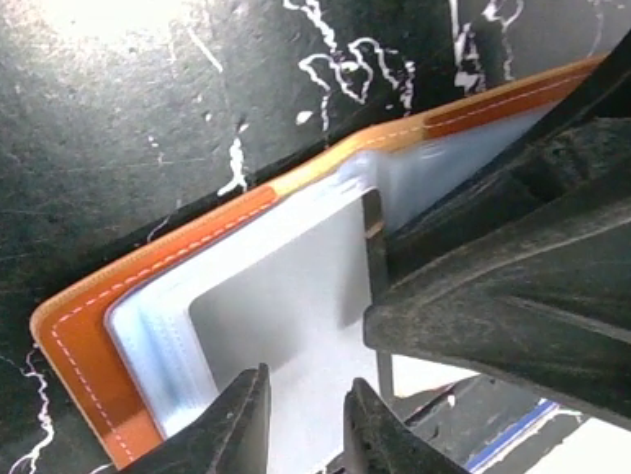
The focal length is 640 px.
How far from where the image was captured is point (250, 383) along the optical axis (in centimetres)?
12.9

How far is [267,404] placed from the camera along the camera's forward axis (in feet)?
0.43

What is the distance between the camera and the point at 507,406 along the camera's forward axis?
11.70 inches

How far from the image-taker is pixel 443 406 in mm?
258

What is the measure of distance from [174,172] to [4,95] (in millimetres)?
35

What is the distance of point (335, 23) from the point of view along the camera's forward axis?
140 millimetres

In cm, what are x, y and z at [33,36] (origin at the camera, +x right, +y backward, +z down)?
(-4.5, -10.6, -3.2)

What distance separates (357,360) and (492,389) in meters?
0.12

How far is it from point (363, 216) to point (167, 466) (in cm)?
8.6

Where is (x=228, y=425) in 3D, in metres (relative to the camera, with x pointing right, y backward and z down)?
(-0.014, -0.102, 0.031)

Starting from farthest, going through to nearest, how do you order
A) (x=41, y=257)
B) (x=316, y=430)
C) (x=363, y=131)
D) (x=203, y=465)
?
(x=316, y=430)
(x=363, y=131)
(x=41, y=257)
(x=203, y=465)

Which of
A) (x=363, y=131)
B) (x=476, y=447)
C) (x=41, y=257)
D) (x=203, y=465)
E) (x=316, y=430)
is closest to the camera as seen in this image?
(x=203, y=465)

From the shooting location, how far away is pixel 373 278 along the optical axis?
0.545 ft

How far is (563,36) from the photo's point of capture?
0.19 m

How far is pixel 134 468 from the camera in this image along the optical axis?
0.09 metres

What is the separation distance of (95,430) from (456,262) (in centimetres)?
8.9

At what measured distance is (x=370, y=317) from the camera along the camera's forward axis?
15.3cm

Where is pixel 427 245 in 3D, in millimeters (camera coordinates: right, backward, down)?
(28, -159, 2)

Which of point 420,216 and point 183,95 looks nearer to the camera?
point 183,95

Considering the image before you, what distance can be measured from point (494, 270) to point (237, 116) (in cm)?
6.3

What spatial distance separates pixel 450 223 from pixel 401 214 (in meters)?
0.01

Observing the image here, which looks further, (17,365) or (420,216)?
(420,216)

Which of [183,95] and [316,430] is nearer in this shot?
[183,95]
